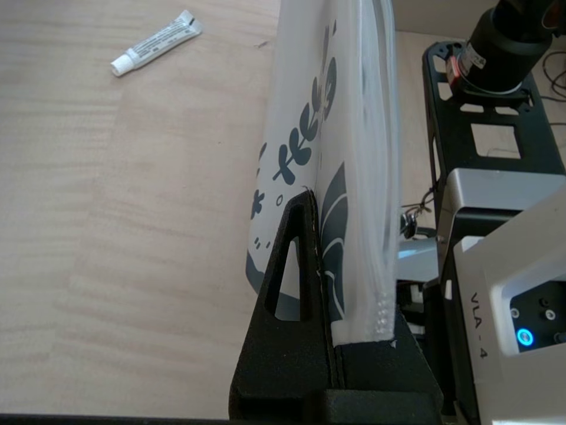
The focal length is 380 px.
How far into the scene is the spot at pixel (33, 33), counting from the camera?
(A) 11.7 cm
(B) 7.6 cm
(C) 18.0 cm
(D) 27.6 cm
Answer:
D
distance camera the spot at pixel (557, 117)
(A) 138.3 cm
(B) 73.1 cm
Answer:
A
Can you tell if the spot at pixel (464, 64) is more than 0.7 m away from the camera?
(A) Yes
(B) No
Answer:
B
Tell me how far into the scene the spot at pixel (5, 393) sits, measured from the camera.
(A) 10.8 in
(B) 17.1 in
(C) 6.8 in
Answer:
C
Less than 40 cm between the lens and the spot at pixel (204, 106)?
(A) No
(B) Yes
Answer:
B
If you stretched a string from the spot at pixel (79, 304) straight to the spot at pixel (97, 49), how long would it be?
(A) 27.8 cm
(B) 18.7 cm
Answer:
B
